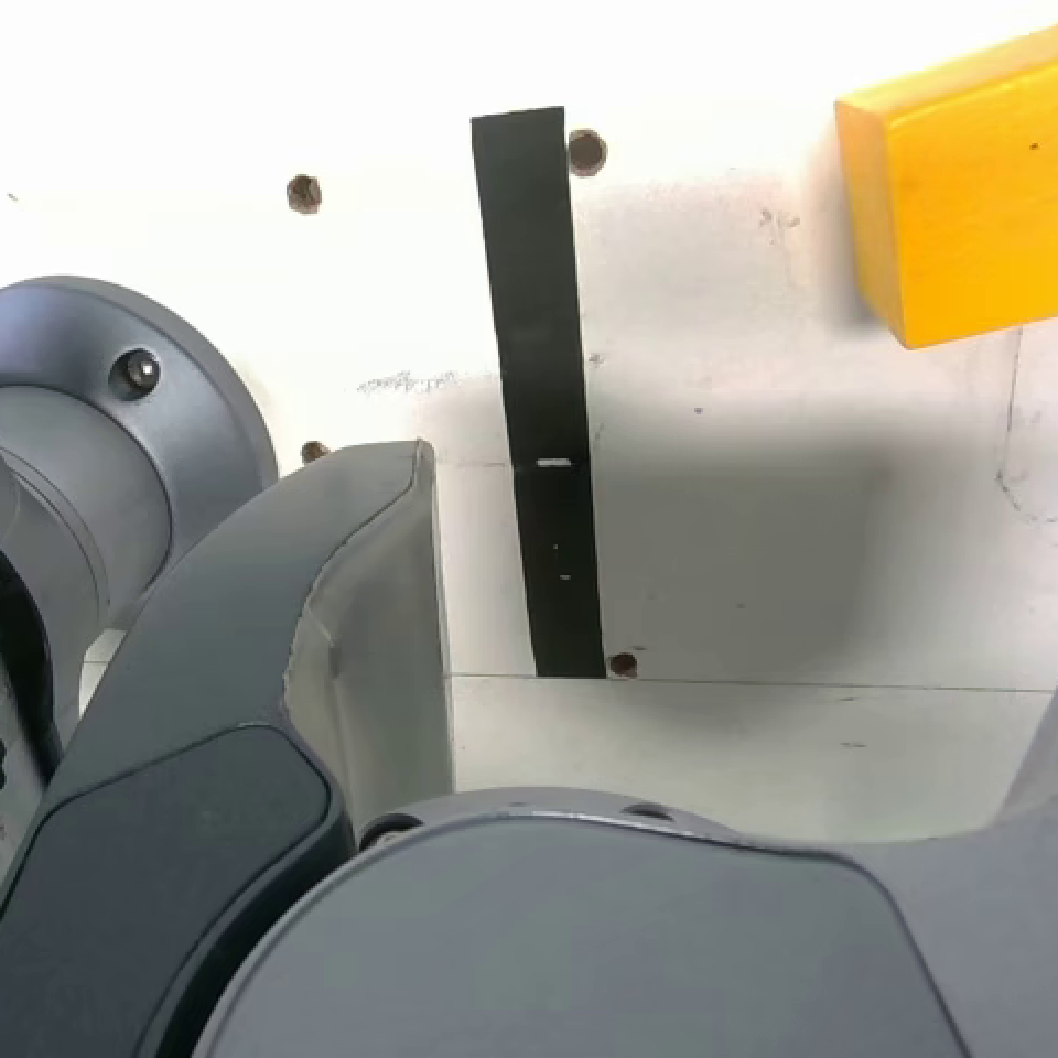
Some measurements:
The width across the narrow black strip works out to 0.8 in.
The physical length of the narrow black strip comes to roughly 5.8 in.
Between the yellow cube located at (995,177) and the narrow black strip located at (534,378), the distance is 3.9 in.
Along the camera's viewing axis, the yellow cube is 5.3 in out.
